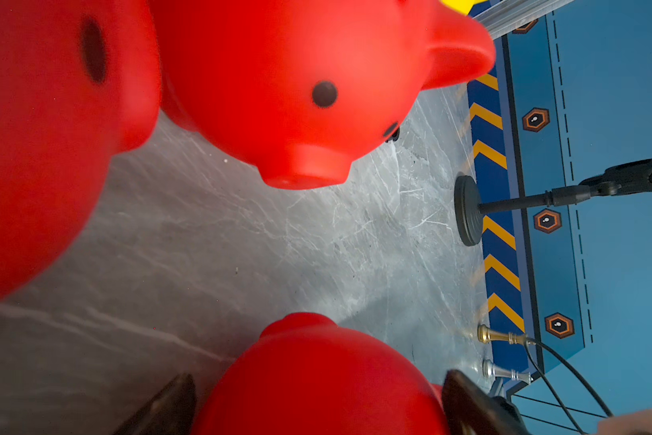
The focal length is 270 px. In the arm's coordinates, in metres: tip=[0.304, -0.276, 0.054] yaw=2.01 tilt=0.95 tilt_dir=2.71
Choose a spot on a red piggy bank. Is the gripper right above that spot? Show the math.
Red piggy bank: pixel (297, 80)
Where the gripper would land: (320, 386)
Error right in the image ~ -0.026 m
Error up in the image ~ 0.087 m
Image right, in the arm's axes = (cos(yaw), sin(yaw)) = (cos(2.01), sin(2.01)) = (-0.425, 0.905)
Image up, in the arm's axes = (-sin(yaw), cos(yaw)) = (-0.905, -0.425)
Move = error right * image right + error up * image up = -0.026 * (-0.425, 0.905) + 0.087 * (-0.905, -0.425) = (-0.068, -0.061) m
New position = tip + move = (0.304, -0.276) + (-0.068, -0.061) = (0.236, -0.337) m
Distance to move = sqrt((-0.068)**2 + (-0.061)**2) = 0.091 m
Lined up (within 0.02 m)? 0.091 >= 0.02, so no
